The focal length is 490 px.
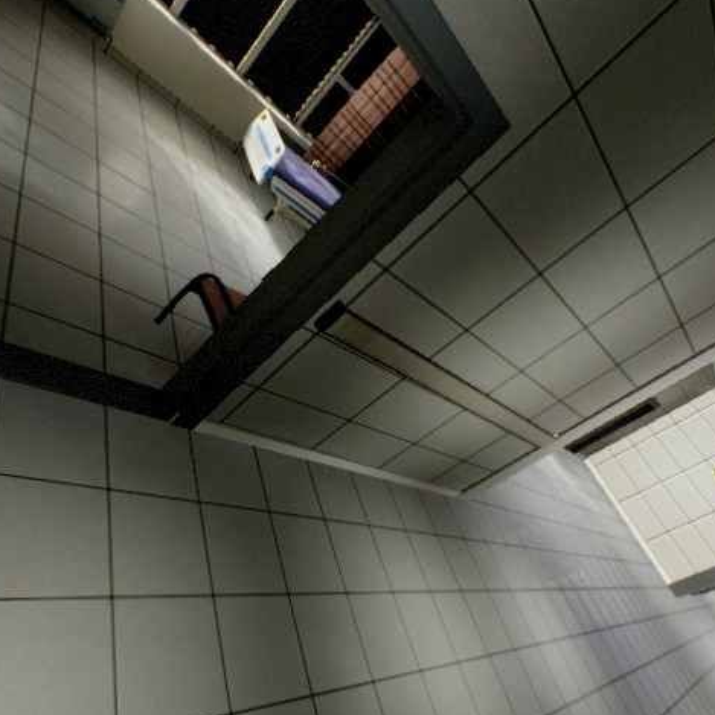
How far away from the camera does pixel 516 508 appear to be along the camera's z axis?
20.9 feet

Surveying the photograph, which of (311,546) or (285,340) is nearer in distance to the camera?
(285,340)

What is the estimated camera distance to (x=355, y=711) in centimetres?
239

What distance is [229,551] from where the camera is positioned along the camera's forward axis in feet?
8.00

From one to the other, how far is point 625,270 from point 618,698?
4.67m

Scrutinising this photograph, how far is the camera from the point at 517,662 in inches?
155

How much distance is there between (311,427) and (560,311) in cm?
173

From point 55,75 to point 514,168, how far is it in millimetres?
4278

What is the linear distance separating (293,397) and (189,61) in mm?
5005

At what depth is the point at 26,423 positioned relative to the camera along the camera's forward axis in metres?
2.05

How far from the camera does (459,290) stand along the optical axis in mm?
2698

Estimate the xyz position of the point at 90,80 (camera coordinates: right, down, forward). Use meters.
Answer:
(-2.61, -2.67, 4.84)

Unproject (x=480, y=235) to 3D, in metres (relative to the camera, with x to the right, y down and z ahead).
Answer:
(0.58, -0.57, 2.45)

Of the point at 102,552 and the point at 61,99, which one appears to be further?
the point at 61,99

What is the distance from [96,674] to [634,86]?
306 centimetres

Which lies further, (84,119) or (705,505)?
(705,505)

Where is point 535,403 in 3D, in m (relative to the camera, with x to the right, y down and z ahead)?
(1.42, 0.39, 4.04)

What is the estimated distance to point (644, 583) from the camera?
9.25 meters

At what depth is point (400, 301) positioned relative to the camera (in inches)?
103

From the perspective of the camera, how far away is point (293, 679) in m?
2.23

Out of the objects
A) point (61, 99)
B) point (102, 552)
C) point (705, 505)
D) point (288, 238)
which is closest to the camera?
point (102, 552)

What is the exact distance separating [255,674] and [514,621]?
3.10m

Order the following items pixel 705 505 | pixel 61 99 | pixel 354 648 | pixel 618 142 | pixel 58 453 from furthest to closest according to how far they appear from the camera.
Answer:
1. pixel 705 505
2. pixel 61 99
3. pixel 354 648
4. pixel 618 142
5. pixel 58 453
